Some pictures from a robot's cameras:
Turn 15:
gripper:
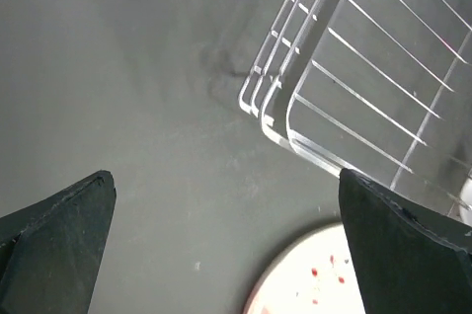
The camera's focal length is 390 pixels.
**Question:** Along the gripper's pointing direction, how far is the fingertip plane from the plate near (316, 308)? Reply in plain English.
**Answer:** Approx. 33 millimeters.

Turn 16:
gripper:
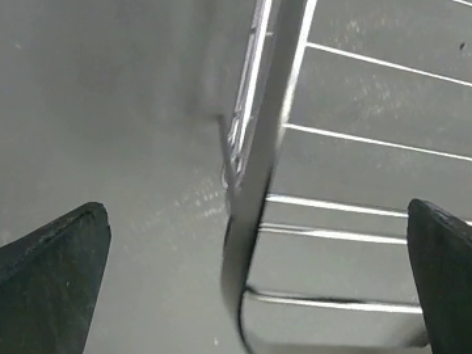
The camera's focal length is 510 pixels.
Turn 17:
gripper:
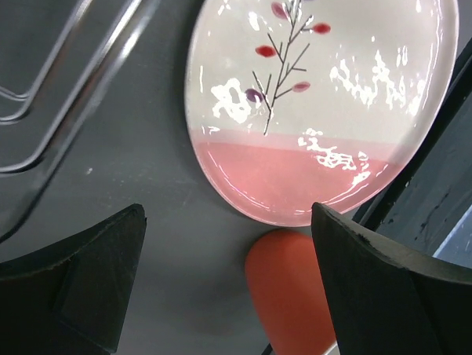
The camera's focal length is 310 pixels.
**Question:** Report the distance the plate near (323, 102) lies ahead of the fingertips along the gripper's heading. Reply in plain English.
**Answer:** It's 92 millimeters.

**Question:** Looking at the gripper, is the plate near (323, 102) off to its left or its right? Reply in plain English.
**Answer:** From what I can see, right.

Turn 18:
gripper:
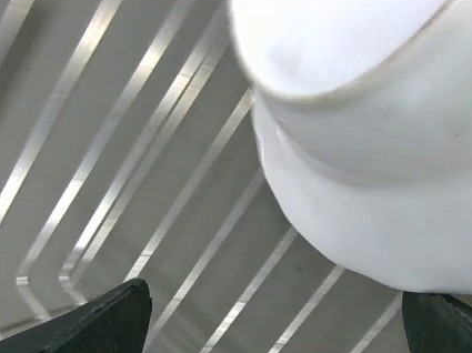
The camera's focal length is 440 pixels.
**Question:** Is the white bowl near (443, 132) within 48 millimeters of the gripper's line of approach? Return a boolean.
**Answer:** False

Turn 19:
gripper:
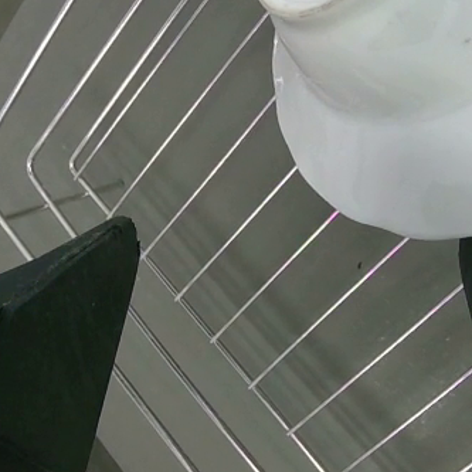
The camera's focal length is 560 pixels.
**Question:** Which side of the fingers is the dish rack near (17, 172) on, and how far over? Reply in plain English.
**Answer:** Roughly 185 millimeters left.

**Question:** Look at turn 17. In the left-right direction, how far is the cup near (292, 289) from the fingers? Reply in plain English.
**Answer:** That's 42 millimeters right.

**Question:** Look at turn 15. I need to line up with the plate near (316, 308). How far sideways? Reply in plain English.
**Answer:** 95 millimeters right to line up with the plate near (316, 308).

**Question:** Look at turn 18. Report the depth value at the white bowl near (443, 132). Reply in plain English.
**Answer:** About 101 millimeters.

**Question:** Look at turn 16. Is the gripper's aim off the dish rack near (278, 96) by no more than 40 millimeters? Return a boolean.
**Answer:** True

